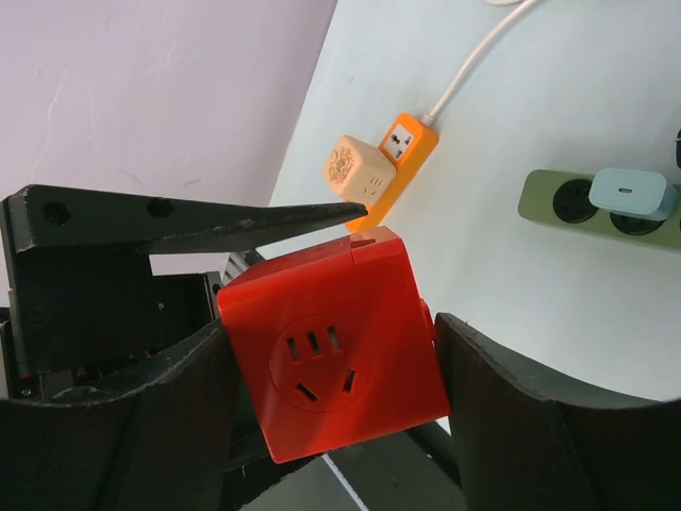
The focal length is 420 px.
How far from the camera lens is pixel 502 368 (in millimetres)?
90

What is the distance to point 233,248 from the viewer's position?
0.655 feet

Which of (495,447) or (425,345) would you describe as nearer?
(495,447)

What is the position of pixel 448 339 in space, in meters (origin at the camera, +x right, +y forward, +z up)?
(0.031, 0.124, -0.024)

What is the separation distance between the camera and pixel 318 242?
2.049 ft

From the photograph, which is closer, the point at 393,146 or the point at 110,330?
the point at 110,330

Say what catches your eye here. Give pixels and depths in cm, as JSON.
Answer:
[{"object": "cube", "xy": [330, 346], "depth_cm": 12.3}, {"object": "strip", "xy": [553, 208], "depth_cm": 34.7}]

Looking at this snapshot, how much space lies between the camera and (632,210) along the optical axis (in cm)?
26.9

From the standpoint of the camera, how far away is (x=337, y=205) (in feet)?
0.605

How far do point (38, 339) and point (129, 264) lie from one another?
0.044 m

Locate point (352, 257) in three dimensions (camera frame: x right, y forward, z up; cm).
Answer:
(0.2, 12.1, 0.0)

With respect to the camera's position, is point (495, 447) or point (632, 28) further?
point (632, 28)

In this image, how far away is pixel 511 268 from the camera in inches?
15.75

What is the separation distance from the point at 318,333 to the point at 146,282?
0.099 metres

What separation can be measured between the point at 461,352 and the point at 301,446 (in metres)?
0.059

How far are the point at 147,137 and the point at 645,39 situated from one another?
639 mm

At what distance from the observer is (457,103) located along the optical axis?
18.06 inches

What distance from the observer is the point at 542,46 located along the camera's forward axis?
391 mm
